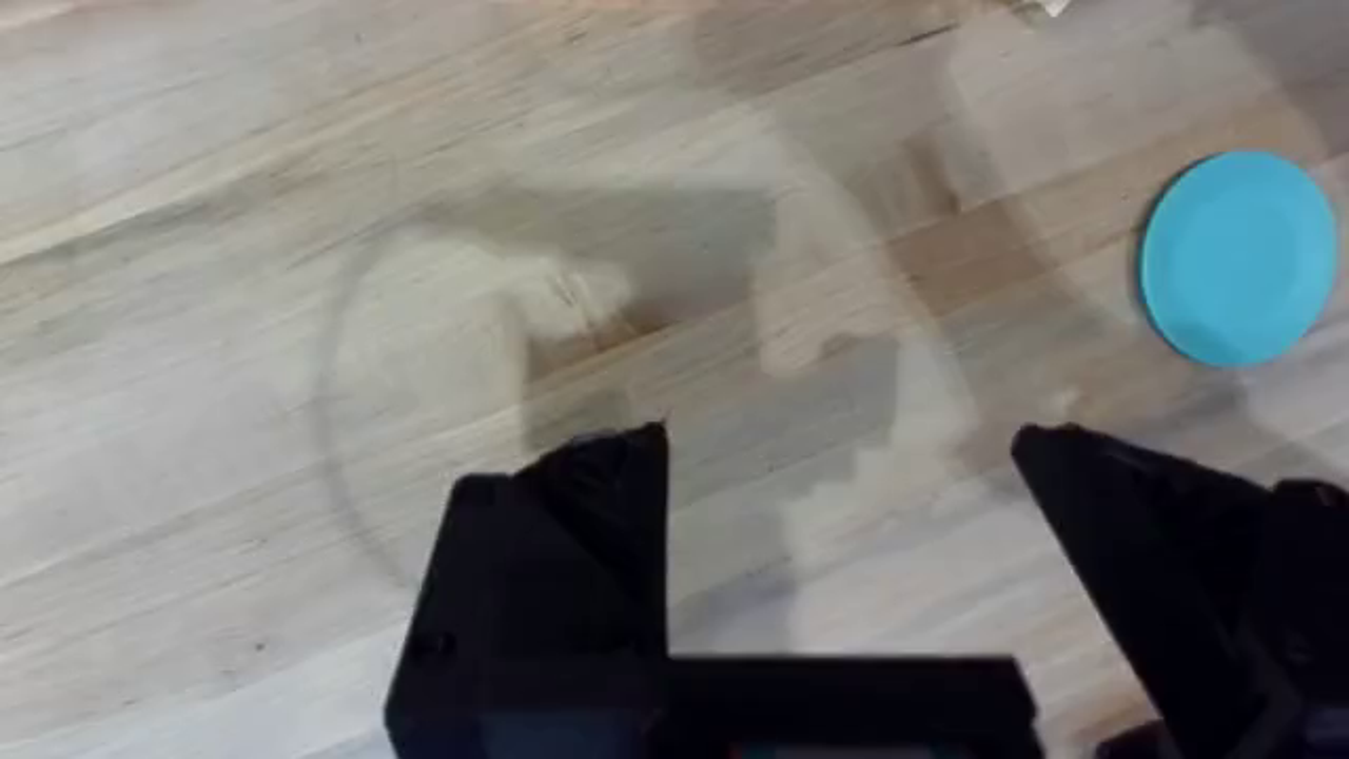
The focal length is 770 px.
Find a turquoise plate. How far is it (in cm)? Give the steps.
Pixel: (1238, 241)
Endpoints: (1238, 152), (1238, 365)
Size in the image = 365 - 152 = 213 px
Actual size: about 11.4 cm
Depth = focal length * actual size / size in the image = 770 * 11.4 / 213 = 41.2 cm
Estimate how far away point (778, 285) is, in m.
0.39
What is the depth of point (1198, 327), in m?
0.42
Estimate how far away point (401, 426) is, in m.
0.38
